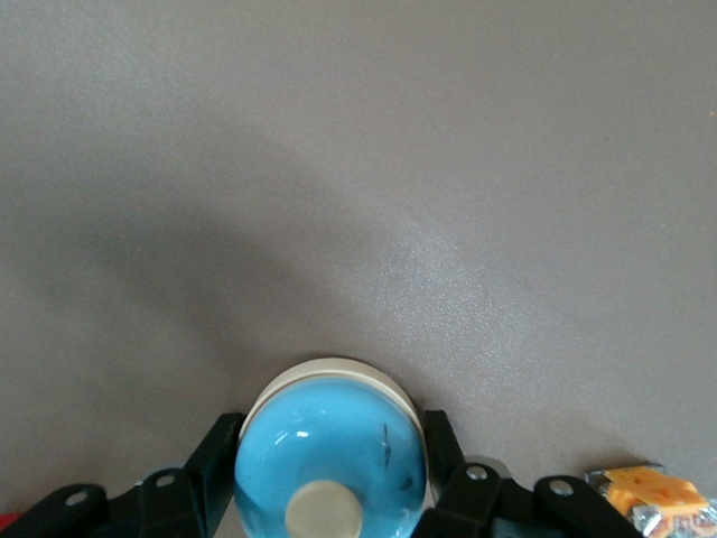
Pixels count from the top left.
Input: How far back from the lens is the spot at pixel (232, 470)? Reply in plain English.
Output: From the lens, the spot at pixel (232, 470) is about 144 mm away.
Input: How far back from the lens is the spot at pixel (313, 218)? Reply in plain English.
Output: From the lens, the spot at pixel (313, 218) is about 151 mm away.
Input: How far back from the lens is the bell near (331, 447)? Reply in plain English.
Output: From the lens, the bell near (331, 447) is about 118 mm away.
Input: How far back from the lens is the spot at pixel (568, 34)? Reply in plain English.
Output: From the lens, the spot at pixel (568, 34) is about 158 mm away.
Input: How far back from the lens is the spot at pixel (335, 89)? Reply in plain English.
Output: From the lens, the spot at pixel (335, 89) is about 150 mm away.
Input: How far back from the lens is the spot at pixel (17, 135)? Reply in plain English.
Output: From the lens, the spot at pixel (17, 135) is about 141 mm away.
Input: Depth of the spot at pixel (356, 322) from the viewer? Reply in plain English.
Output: The spot at pixel (356, 322) sits 154 mm from the camera.
